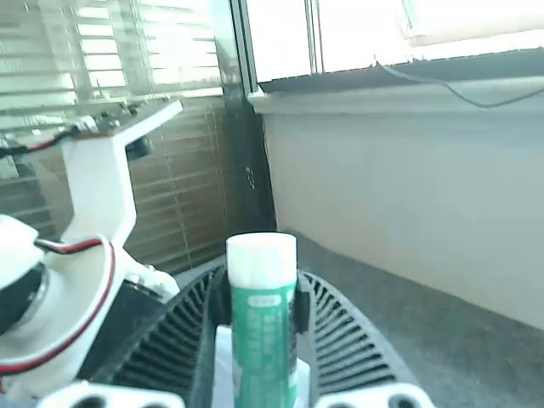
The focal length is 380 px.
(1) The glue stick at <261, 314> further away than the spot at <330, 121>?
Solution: No.
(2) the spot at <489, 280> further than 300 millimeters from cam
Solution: Yes.
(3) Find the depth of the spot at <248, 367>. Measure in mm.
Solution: ~112 millimeters.
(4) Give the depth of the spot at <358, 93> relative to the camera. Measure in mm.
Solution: ~523 millimeters.
